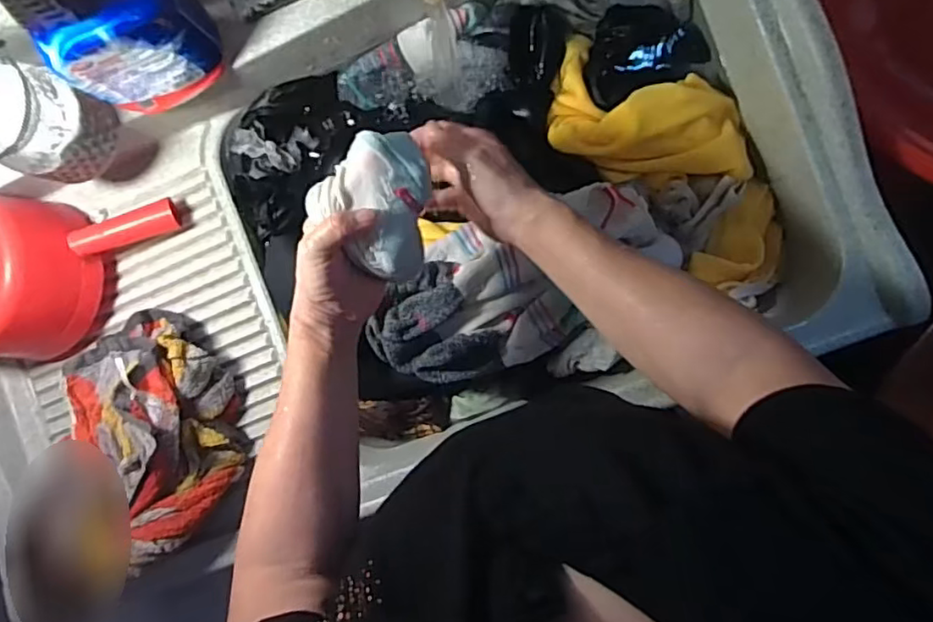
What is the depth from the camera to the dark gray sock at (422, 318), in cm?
63.1
